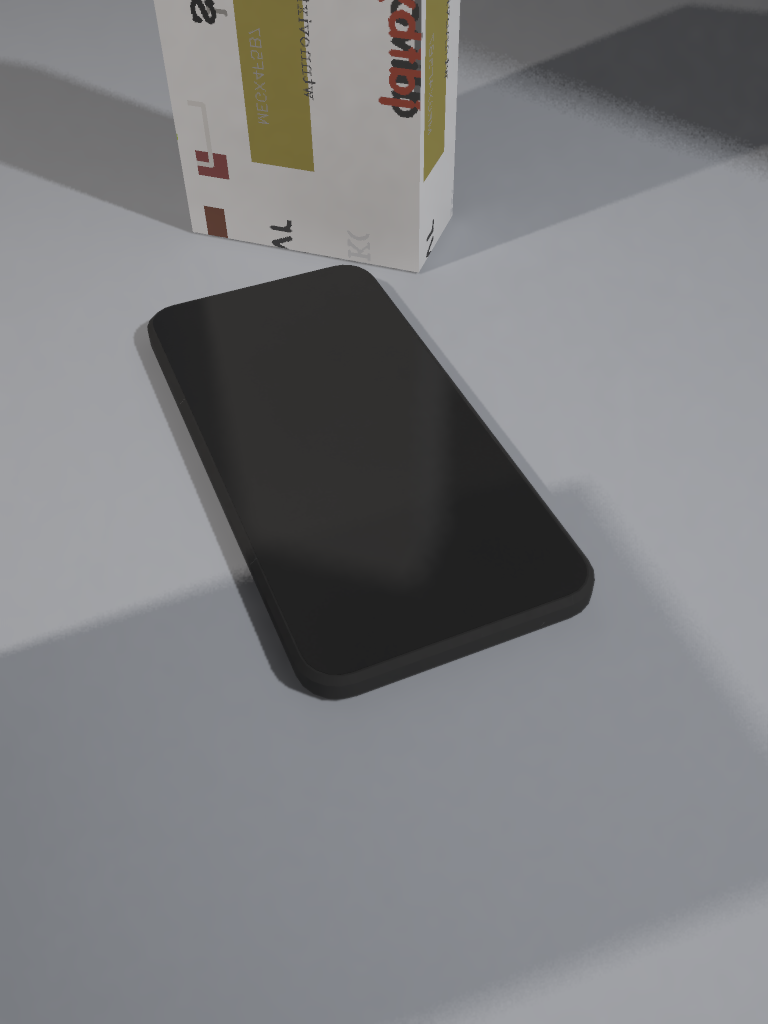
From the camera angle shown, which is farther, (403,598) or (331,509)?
(331,509)

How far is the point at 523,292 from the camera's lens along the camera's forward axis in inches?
13.13

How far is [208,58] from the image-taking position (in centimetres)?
31.3

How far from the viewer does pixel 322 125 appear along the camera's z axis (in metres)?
0.32

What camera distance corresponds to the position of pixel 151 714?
0.22 metres

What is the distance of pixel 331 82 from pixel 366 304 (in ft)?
0.22

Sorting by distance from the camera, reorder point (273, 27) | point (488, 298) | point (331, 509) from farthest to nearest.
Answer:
point (488, 298) > point (273, 27) > point (331, 509)

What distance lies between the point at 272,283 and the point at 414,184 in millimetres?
55

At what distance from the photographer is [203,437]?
0.898 feet

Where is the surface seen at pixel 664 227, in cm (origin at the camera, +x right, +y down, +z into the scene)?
(10.0, -10.2, 36.0)

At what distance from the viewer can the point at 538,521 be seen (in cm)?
25.0

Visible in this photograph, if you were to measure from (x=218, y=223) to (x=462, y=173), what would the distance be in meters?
0.10

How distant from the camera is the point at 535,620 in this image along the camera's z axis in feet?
0.76

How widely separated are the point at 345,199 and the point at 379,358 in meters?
0.07

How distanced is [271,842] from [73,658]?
6.7 centimetres

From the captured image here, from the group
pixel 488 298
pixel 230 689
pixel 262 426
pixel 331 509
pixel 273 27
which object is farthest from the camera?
pixel 488 298

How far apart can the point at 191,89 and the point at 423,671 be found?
208 millimetres

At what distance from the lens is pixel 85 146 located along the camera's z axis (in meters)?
0.41

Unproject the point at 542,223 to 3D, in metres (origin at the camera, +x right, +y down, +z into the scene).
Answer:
(0.057, -0.104, 0.364)

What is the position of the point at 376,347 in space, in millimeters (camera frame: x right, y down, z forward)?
(-2, -49, 300)

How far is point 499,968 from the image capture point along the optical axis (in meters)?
0.18

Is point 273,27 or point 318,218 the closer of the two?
point 273,27
